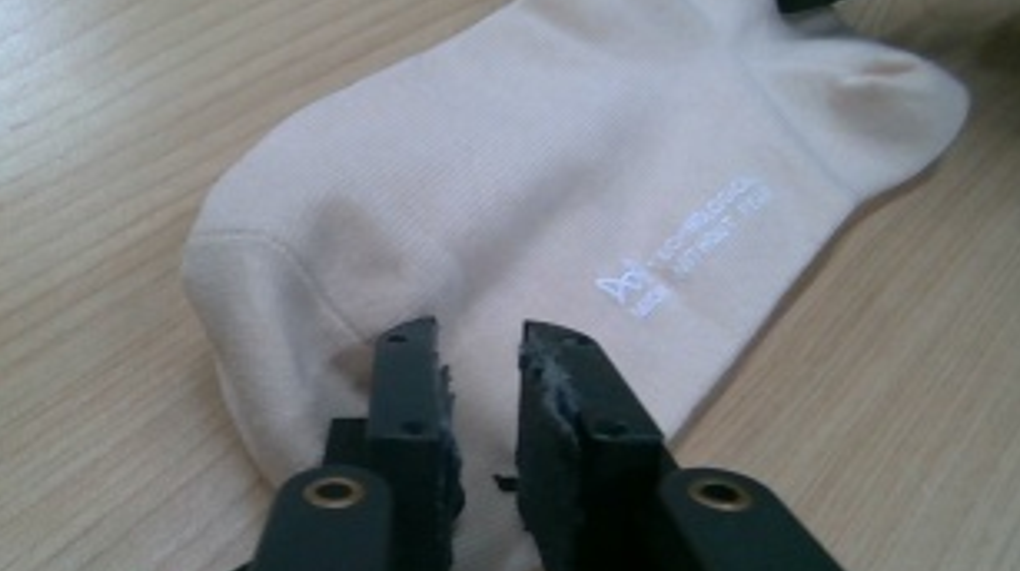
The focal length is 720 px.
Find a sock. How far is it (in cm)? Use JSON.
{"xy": [596, 170], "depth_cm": 13.8}
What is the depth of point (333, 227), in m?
0.095
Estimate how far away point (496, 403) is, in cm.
10.3
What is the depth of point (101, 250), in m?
0.124
